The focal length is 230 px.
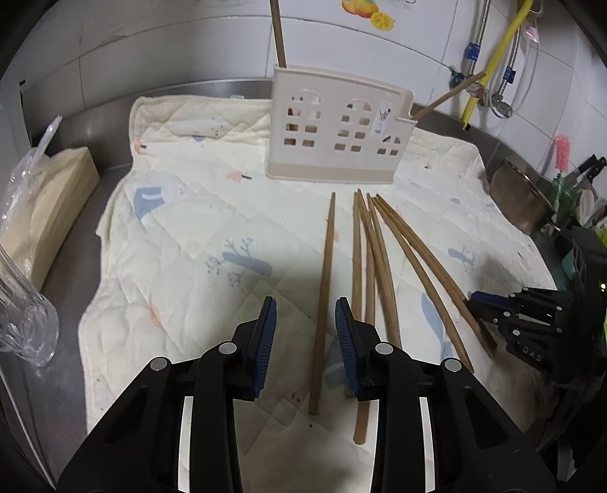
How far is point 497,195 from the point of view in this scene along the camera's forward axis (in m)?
0.368

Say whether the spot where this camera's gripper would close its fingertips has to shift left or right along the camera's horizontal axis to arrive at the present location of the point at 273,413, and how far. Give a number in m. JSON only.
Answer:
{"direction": "left", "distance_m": 0.021}

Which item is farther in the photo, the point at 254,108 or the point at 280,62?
the point at 254,108

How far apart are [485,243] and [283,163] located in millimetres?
316

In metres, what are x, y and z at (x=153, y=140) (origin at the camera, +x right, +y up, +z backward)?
(-0.227, 0.156, -0.267)

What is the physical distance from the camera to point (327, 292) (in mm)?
194

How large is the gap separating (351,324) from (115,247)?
0.226 metres

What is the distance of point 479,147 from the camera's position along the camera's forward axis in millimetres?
452

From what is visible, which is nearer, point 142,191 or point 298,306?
point 298,306

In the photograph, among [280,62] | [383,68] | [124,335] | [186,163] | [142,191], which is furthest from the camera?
[383,68]

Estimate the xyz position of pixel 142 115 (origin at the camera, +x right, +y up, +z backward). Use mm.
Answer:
(-234, 184, -234)

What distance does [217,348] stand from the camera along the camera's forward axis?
77mm

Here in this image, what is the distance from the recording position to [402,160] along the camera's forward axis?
39.5 centimetres

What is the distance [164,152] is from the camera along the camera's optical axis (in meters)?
0.274

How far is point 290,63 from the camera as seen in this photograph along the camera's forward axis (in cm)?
28.2

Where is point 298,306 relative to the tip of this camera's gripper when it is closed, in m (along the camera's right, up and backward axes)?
(-0.005, -0.014, -0.051)

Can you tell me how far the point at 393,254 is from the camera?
0.772 ft

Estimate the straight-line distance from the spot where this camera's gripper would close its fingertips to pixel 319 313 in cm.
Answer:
5.4

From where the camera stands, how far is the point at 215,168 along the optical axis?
0.282 meters

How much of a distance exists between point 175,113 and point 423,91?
0.448 meters

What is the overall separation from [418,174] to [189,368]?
0.433 meters

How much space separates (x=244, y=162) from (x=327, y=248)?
175 millimetres

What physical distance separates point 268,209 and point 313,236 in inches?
2.37

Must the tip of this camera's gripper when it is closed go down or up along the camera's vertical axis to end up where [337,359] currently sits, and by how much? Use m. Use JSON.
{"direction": "down", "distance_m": 0.049}

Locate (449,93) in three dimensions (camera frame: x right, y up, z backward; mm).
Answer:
(176, 186, -200)

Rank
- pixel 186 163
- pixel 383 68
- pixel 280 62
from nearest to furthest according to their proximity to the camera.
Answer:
1. pixel 280 62
2. pixel 186 163
3. pixel 383 68

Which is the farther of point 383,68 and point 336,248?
point 383,68
